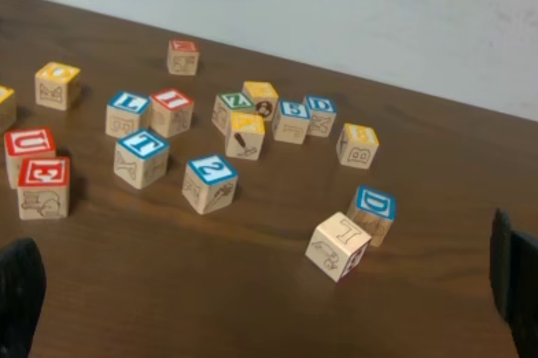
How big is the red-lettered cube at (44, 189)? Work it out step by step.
Real size ≈ 4.0 cm
Edge pixels: (44, 159), (44, 218)
Size in the image = 218 - 159 = 59 px
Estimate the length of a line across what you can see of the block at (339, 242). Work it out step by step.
Real size ≈ 4.0 cm
Edge pixels: (318, 266), (356, 225)
Size in the image = √((356 - 318)² + (266 - 225)²) = 56 px
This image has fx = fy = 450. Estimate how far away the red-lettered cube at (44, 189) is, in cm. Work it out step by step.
Depth = focal length · real size / size in the image = 450 · 4.0 / 59 = 30.5 cm
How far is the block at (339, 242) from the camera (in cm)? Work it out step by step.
Depth = focal length · real size / size in the image = 450 · 4.0 / 56 = 32.1 cm
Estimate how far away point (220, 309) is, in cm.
27.5
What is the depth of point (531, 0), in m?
0.570
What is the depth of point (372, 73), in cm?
63.2
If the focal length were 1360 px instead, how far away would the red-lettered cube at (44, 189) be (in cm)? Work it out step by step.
Depth = focal length · real size / size in the image = 1360 · 4.0 / 59 = 92.2 cm
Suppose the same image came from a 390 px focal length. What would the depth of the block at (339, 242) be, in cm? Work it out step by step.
Depth = focal length · real size / size in the image = 390 · 4.0 / 56 = 27.9 cm
